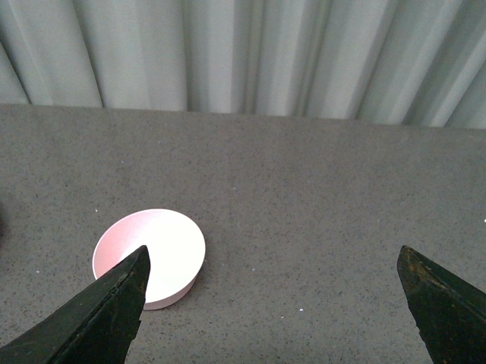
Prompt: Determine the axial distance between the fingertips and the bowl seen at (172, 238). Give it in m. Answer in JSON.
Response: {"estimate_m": 0.227}

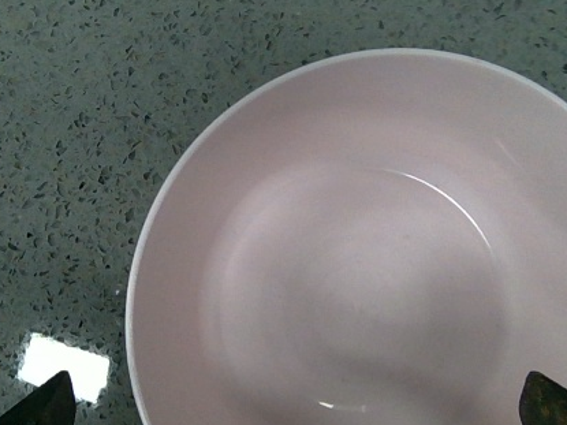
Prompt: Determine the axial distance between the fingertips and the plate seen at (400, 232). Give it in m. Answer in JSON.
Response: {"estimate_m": 0.062}

